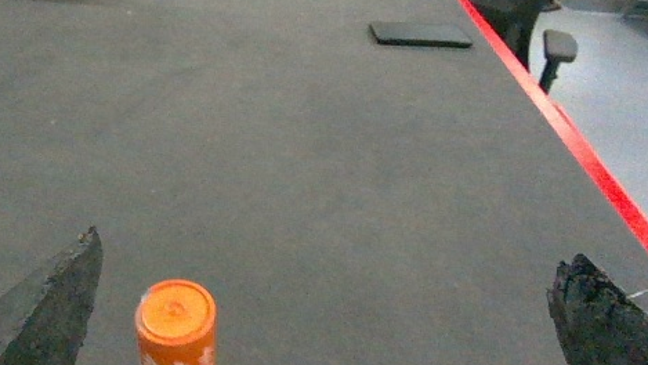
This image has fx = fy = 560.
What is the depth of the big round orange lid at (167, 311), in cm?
31.3
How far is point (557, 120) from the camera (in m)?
0.740
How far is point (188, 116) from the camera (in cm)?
67.9
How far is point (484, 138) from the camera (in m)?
0.686
